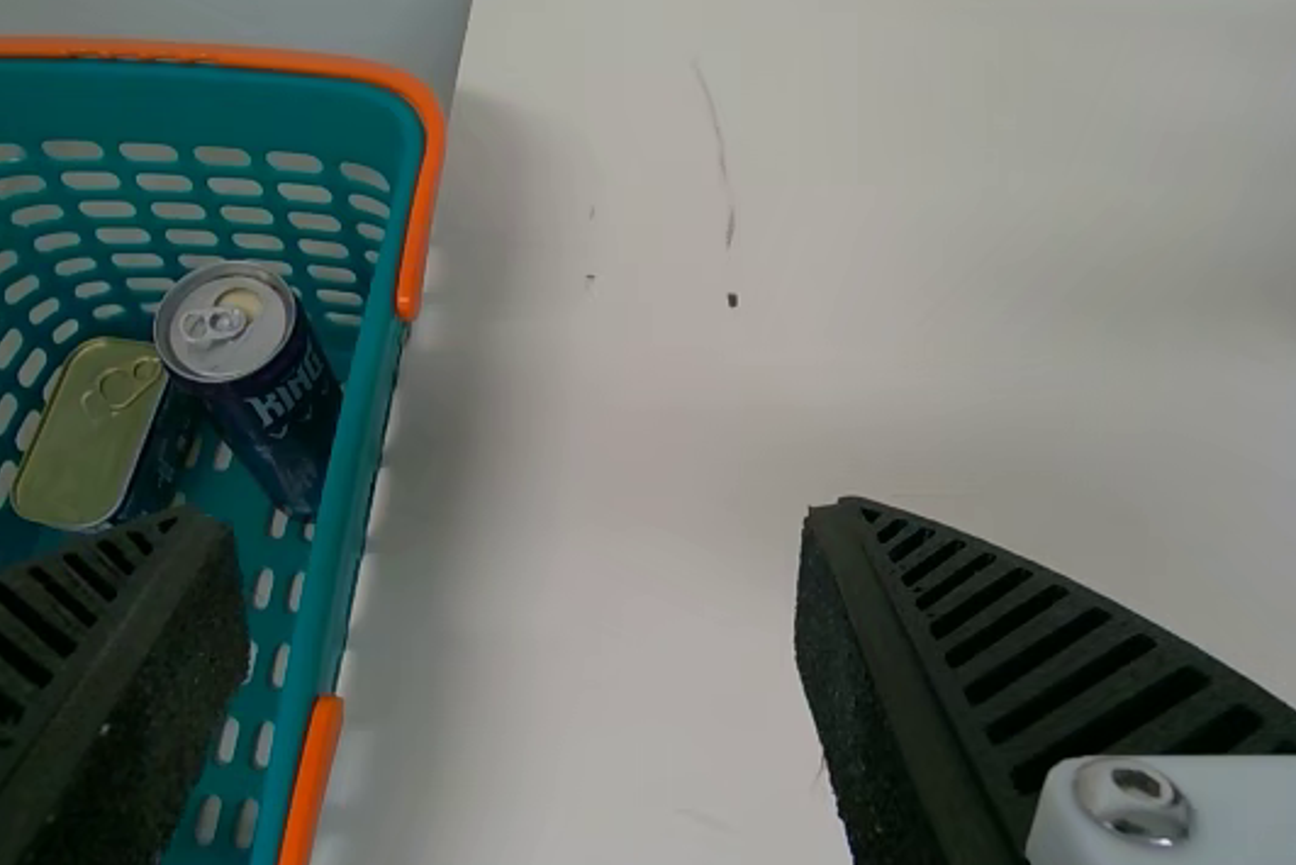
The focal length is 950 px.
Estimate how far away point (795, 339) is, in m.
0.377
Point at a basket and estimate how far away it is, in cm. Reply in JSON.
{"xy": [13, 191], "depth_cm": 44.0}
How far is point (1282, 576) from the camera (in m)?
0.336
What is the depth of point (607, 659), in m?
0.326
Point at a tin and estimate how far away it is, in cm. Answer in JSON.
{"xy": [235, 342], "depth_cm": 36.1}
